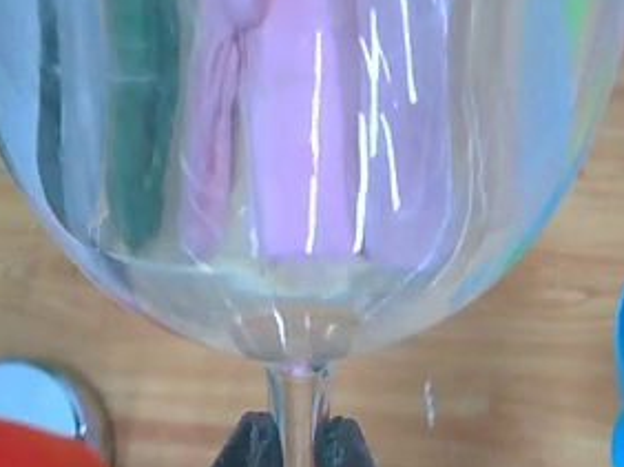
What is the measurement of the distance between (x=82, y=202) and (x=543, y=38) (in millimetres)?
54

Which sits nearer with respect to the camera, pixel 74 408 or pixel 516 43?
pixel 516 43

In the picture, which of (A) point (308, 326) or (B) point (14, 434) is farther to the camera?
(B) point (14, 434)

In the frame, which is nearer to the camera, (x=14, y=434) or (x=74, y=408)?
(x=14, y=434)

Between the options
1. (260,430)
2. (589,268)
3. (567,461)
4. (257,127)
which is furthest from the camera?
(589,268)

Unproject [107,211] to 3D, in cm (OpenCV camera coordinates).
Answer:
(-2.3, -0.2, 9.9)

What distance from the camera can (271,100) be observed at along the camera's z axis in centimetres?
8.8

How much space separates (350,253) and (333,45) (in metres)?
0.02

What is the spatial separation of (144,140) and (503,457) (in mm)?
398

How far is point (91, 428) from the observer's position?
1.694 feet

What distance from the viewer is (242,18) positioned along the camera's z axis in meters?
0.09

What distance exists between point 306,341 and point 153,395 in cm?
44.5

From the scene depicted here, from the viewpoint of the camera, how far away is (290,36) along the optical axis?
85mm

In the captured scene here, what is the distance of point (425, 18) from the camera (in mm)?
87

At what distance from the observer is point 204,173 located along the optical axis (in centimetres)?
9.2

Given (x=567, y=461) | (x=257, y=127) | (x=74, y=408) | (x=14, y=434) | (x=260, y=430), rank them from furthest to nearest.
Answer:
1. (x=74, y=408)
2. (x=567, y=461)
3. (x=14, y=434)
4. (x=260, y=430)
5. (x=257, y=127)

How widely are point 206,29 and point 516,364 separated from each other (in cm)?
41.5

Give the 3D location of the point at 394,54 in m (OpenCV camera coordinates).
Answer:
(0.008, -0.018, 0.088)

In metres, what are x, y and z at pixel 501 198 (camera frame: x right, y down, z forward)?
(0.022, -0.004, 0.101)

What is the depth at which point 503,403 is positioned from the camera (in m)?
0.46

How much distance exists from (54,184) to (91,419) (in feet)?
1.47

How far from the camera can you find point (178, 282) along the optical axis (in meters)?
0.10

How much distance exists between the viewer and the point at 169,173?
0.306 feet
